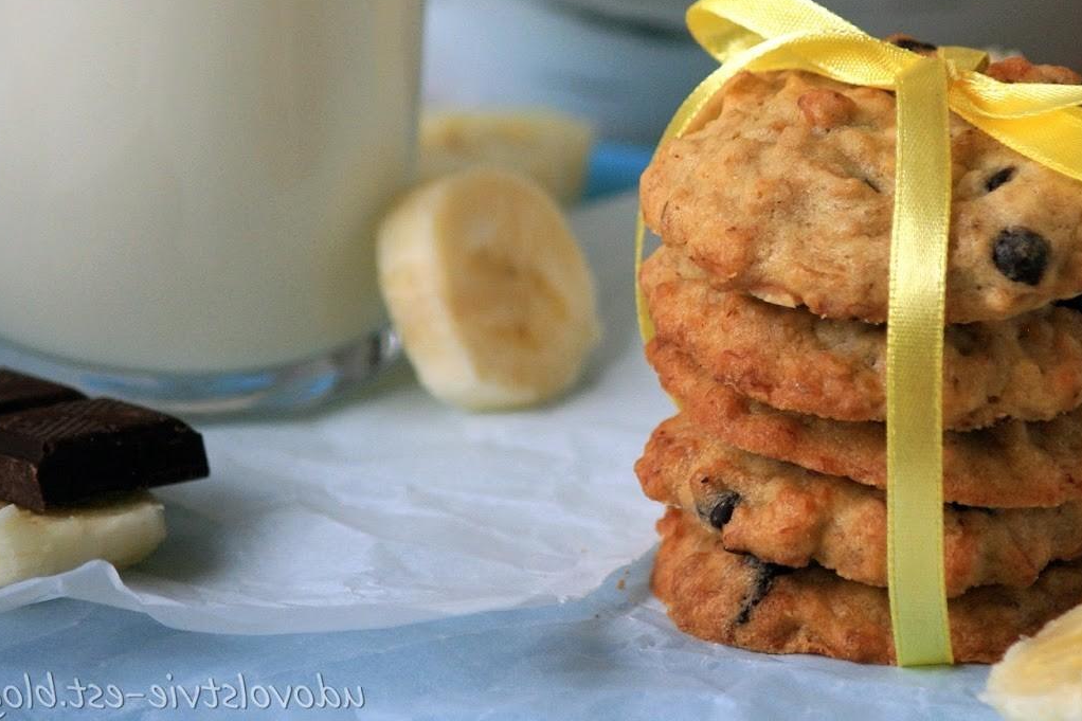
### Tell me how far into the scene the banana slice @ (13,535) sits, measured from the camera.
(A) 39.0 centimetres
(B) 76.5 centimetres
A

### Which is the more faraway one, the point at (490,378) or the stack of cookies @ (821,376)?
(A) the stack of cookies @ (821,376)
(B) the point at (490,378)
B

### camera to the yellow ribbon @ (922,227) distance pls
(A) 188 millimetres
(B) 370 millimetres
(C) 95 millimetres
B

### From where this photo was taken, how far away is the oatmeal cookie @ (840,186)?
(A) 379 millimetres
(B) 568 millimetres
A

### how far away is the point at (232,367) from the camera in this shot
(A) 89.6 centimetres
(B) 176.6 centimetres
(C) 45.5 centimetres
C

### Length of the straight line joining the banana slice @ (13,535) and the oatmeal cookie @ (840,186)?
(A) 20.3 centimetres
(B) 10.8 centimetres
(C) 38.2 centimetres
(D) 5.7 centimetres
B

